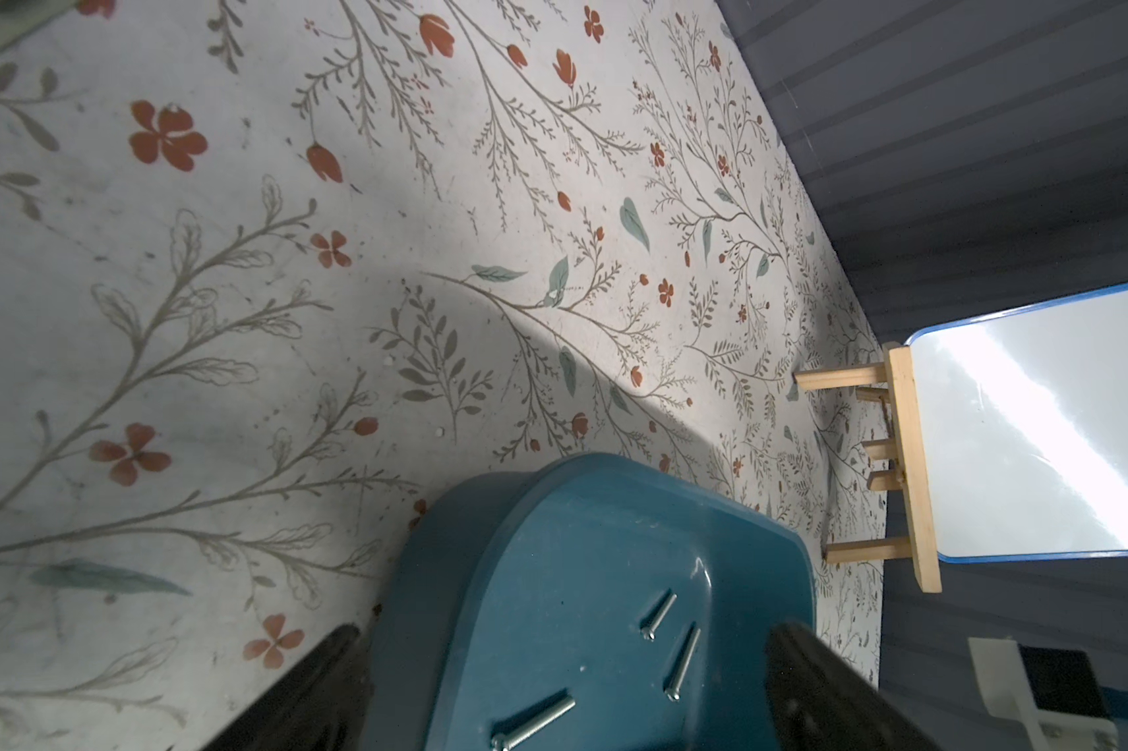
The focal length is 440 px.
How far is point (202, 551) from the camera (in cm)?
11.9
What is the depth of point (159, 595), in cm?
11.3
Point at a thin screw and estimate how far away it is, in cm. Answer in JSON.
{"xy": [504, 742], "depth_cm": 17.2}
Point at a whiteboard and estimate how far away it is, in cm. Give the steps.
Position in the image: (1053, 388)
Endpoints: (1052, 301), (1062, 556)
Apparent size = √((1062 - 1052)² + (556 - 301)²) = 255 px
Actual size ≈ 20.3 cm
Distance from the camera = focal length × actual size / apparent size = 440 × 20.3 / 255 = 35.0 cm
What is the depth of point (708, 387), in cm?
30.5
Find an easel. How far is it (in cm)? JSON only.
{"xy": [900, 451], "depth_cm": 38.2}
